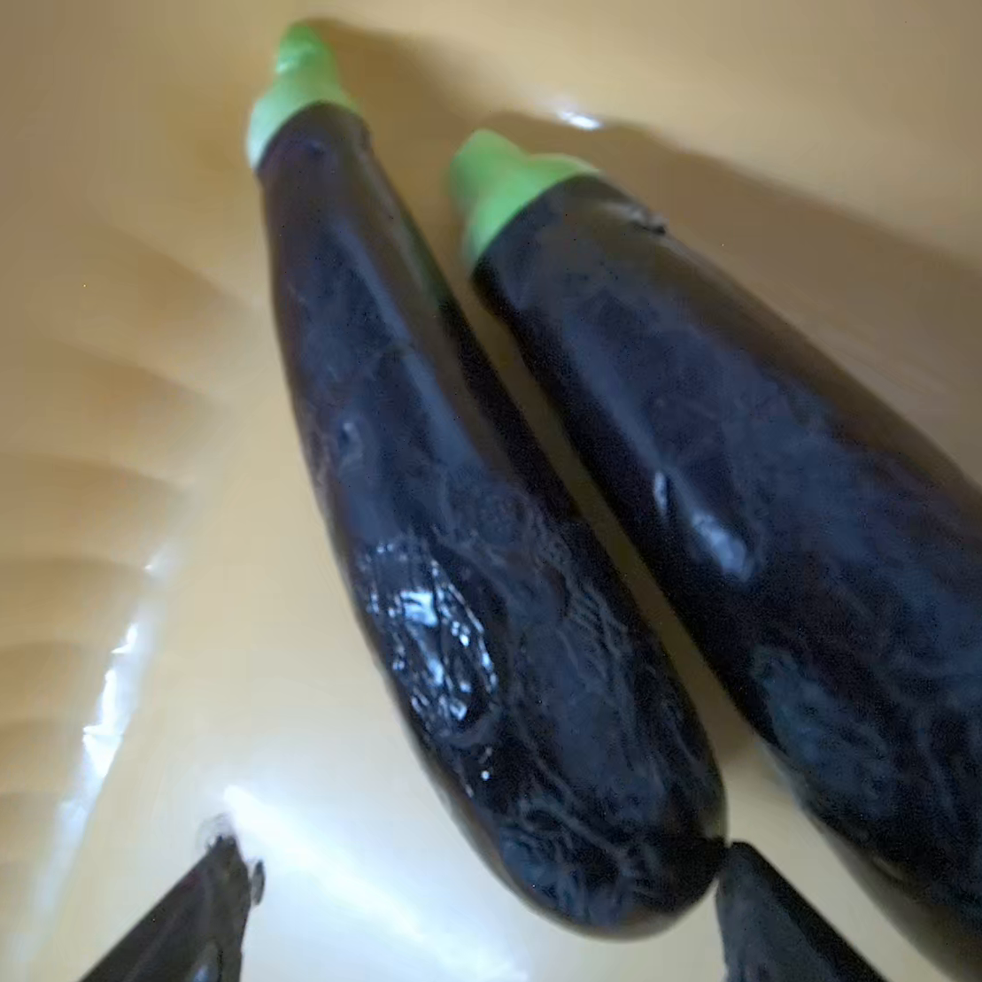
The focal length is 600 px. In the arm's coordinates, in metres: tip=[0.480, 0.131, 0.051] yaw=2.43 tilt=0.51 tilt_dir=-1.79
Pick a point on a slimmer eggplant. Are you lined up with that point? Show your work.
Slimmer eggplant: pixel (467, 552)
Spot straight below the gripper: (522, 796)
Error right in the picture ≈ 0.001 m
Error up in the picture ≈ 0.049 m
Picture right, in the arm's axes = (cos(yaw), sin(yaw)) = (cos(2.43), sin(2.43)) = (-0.757, 0.653)
Picture up, in the arm's axes = (-sin(yaw), cos(yaw)) = (-0.653, -0.757)
Move = error right × picture right + error up × picture up = 0.001 × (-0.757, 0.653) + 0.049 × (-0.653, -0.757) = (-0.033, -0.036) m
Target = tip + move = (0.480, 0.131) + (-0.033, -0.036) = (0.447, 0.095) m
Length of the move = √((-0.033)² + (-0.036)²) = 0.049 m
Lined up (within 0.02 m)? 0.049 ≥ 0.02, so no
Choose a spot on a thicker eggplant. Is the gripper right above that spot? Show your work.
Thicker eggplant: pixel (898, 596)
Spot straight below the gripper: (522, 796)
Error right in the picture ≈ 0.052 m
Error up in the picture ≈ 0.045 m
Picture right, in the arm's axes = (cos(yaw), sin(yaw)) = (cos(2.43), sin(2.43)) = (-0.757, 0.653)
Picture up, in the arm's axes = (-sin(yaw), cos(yaw)) = (-0.653, -0.757)
Move = error right × picture right + error up × picture up = 0.052 × (-0.757, 0.653) + 0.045 × (-0.653, -0.757) = (-0.069, 0.000) m
Target = tip + move = (0.480, 0.131) + (-0.069, 0.000) = (0.411, 0.131) m
Length of the move = √((-0.069)² + 0.000²) = 0.069 m
Lined up (within 0.02 m)? 0.069 ≥ 0.02, so no
